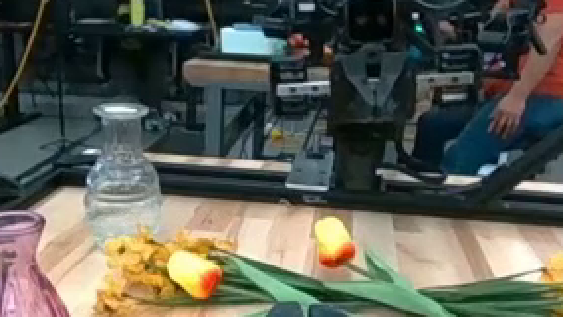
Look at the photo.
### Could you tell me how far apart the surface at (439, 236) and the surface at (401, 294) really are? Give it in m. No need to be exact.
It comes to 0.20 m.

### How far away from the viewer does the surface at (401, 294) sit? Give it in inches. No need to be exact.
Its depth is about 20 in.

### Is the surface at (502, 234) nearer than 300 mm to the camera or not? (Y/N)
N.

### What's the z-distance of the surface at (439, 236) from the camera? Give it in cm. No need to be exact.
About 69 cm from the camera.

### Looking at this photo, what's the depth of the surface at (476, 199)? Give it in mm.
I'd estimate 747 mm.

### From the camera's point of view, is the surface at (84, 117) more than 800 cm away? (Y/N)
N.

